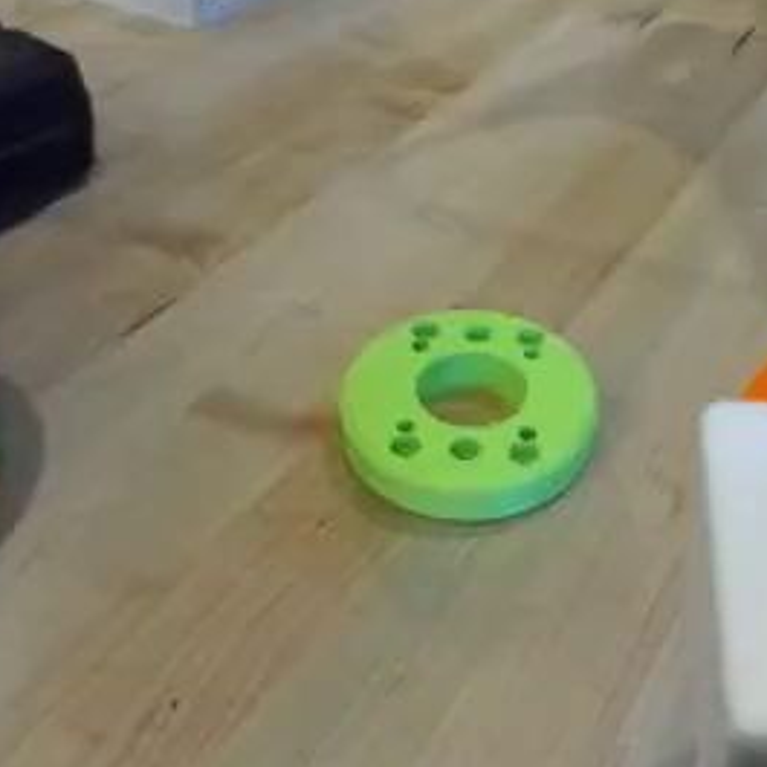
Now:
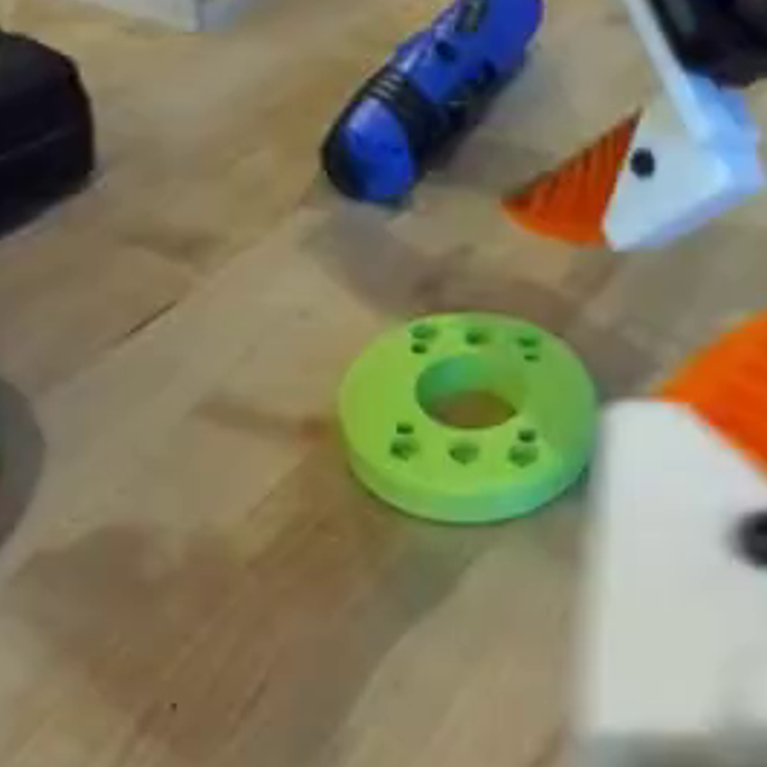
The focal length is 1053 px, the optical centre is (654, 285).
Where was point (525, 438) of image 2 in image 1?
[525, 436]
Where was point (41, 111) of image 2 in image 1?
[42, 107]
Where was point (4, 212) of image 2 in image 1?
[4, 209]
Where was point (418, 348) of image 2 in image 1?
[418, 346]
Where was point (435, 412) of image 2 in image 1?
[436, 410]
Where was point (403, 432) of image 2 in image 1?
[404, 430]
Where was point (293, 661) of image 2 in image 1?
[294, 659]
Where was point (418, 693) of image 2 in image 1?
[418, 691]
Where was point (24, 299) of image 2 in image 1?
[24, 296]
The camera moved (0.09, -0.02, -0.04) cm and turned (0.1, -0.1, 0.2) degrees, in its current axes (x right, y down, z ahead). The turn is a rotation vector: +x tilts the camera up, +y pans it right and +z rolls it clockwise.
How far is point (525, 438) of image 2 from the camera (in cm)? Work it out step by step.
In image 1: (525, 436)
Lens distortion: small
Without the rotation = (525, 436) rotated by (-0.1, 0.1, -0.2) degrees = (527, 438)
Disparity in x = 527 - 525 = 2 px, too small to triangulate
Estimated depth ≈ 35.8 cm
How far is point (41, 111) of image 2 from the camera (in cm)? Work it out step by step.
In image 1: (42, 107)
Lens distortion: small
Without the rotation = (42, 107) rotated by (-0.1, 0.1, -0.2) degrees = (44, 111)
Disparity in x = 44 - 41 = 3 px, too small to triangulate
Estimated depth ≈ 41.8 cm
